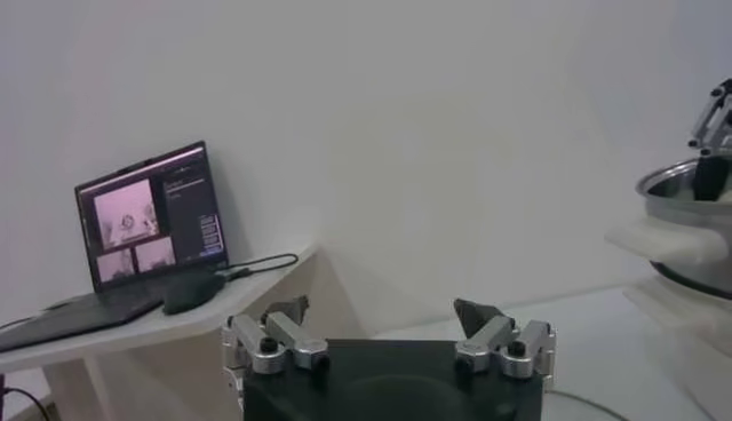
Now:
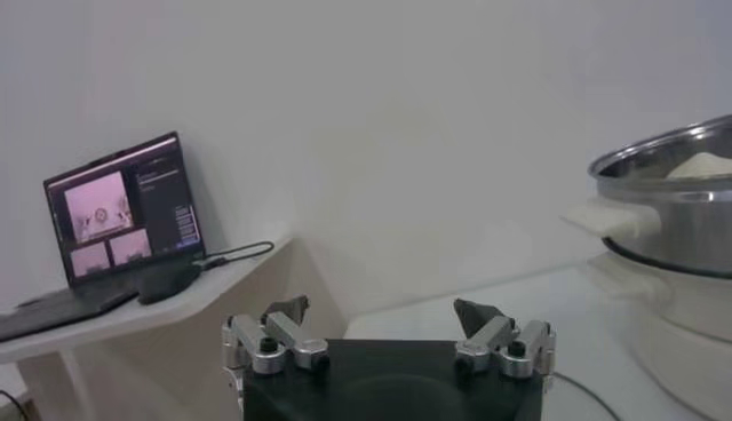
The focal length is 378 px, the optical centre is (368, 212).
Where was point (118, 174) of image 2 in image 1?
[146, 182]
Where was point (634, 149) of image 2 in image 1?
[684, 166]
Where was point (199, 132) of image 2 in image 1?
[226, 142]
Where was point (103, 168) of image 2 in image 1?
[132, 176]
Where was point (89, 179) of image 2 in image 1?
[118, 186]
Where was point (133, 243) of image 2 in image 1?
[158, 250]
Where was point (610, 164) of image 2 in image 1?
[659, 181]
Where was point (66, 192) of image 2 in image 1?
[96, 199]
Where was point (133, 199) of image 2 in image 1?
[159, 207]
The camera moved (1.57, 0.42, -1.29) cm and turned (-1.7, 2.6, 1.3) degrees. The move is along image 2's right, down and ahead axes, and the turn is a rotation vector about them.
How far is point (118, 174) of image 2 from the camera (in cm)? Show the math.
In image 1: (146, 182)
Lens distortion: small
Without the rotation = (146, 182) rotated by (1.7, -2.6, -1.3) degrees = (121, 175)
Parallax in x = 121 - 118 = 3 px, too small to triangulate
Depth by eye: about 80.6 cm
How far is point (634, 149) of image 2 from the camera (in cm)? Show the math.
In image 1: (684, 166)
Lens distortion: small
Without the rotation = (684, 166) rotated by (1.7, -2.6, -1.3) degrees = (656, 150)
Parallax in x = 656 - 634 = 22 px
Pixels from centre = 656 - 368 = 288 px
Depth = (focal length * move right - pixels from centre * move ahead) / parallax = (378 * 1.57 - 288 * (-1.29)) / 22 = (593.46 - (-371.52)) / 22 = 964.98 / 22 = 43.9 cm
